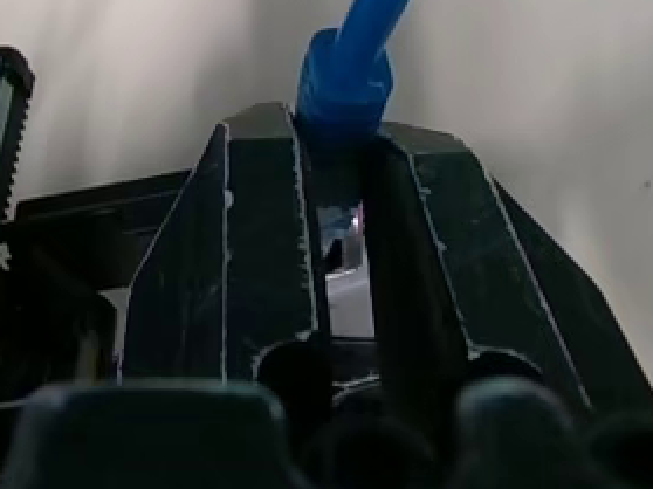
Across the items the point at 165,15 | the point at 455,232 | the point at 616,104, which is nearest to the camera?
the point at 455,232

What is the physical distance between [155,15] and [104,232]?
0.259ft

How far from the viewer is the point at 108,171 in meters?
0.22

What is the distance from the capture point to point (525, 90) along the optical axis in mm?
148

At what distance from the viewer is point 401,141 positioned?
11.3 cm

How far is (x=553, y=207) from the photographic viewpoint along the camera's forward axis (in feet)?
0.46

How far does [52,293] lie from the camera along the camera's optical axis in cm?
15.6

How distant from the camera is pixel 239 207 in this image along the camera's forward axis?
0.08 m

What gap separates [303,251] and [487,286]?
15mm

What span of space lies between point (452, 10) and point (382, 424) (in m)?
0.11

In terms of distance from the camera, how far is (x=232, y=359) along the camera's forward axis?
68 mm

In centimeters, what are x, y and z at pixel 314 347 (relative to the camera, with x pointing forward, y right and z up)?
(6.9, -0.1, -0.7)

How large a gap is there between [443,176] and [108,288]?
0.09 metres

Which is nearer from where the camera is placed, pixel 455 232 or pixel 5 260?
pixel 455 232

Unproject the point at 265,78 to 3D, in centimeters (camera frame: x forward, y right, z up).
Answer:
(18.9, -1.3, 3.5)

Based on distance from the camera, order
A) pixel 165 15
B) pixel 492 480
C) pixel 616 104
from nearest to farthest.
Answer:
pixel 492 480 < pixel 616 104 < pixel 165 15

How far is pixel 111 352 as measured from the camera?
0.17m

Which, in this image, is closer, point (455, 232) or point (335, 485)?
point (335, 485)

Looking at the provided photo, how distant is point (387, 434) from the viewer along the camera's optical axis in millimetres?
64

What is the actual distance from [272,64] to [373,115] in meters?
0.08

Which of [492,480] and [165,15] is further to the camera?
[165,15]

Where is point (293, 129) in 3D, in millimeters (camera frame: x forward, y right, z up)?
(104, -4, 13)
